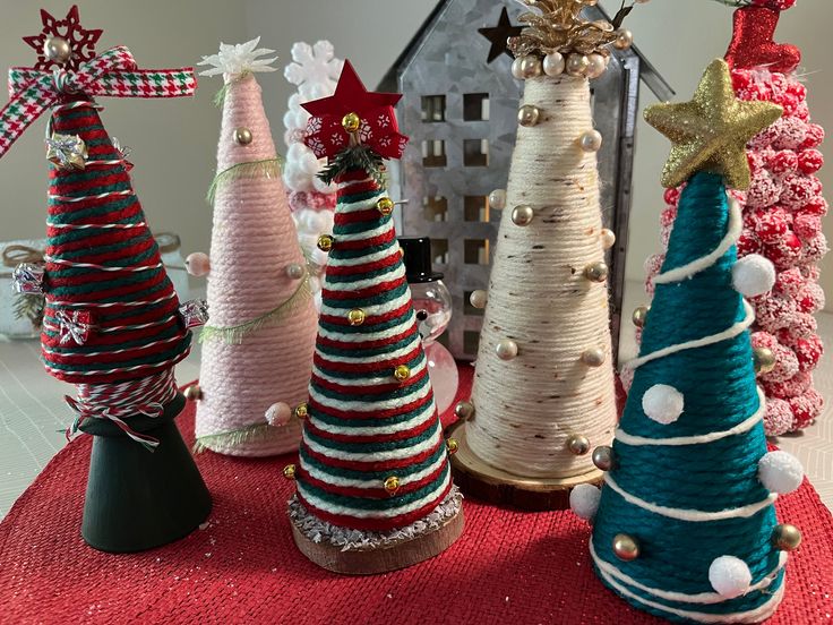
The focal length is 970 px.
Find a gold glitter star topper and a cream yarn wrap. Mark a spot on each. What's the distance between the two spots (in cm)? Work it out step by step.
Gold glitter star topper: pixel (711, 130), depth ≈ 47.2 cm
Cream yarn wrap: pixel (548, 302), depth ≈ 57.7 cm
Difference in the image plane ≈ 10.5 cm
Depth difference = 57.7 - 47.2 = 10.5 cm
Straight-line distance = √(difference in the image plane² + depth difference²) = √(10.5² + 10.5²) = 14.8 cm
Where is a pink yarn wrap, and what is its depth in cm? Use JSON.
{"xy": [254, 296], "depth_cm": 65.2}
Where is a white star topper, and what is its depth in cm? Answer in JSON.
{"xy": [238, 60], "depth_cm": 62.7}
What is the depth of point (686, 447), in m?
0.489
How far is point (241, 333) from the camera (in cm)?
65.1
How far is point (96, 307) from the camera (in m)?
0.533
